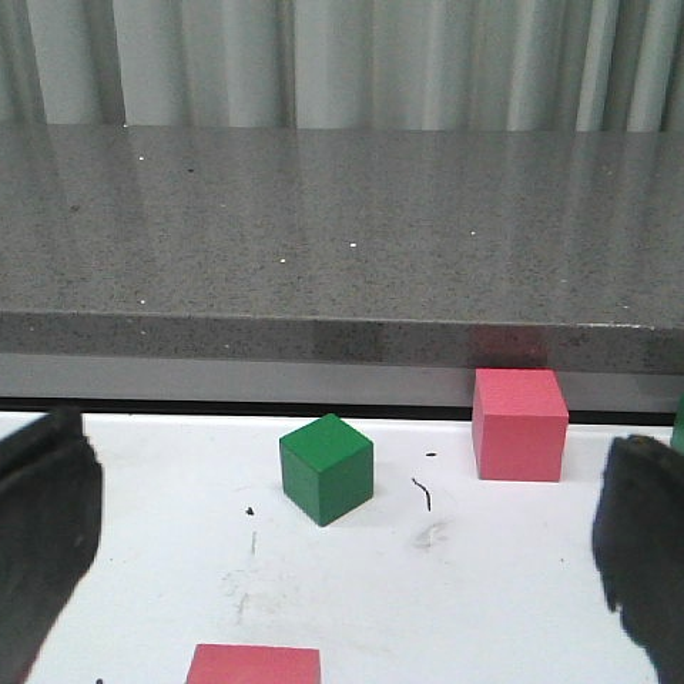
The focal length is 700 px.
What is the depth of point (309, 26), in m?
1.03
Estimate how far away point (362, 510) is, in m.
0.49
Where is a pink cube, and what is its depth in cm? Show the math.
Pixel: (517, 402)
Edges: (520, 369), (520, 479)
Apparent size = 479 - 369 = 110 px
True size ~ 8.1 cm
Distance from the camera = focal length * true size / apparent size = 700 * 8.1 / 110 = 51.5 cm
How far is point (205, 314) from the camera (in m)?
0.55
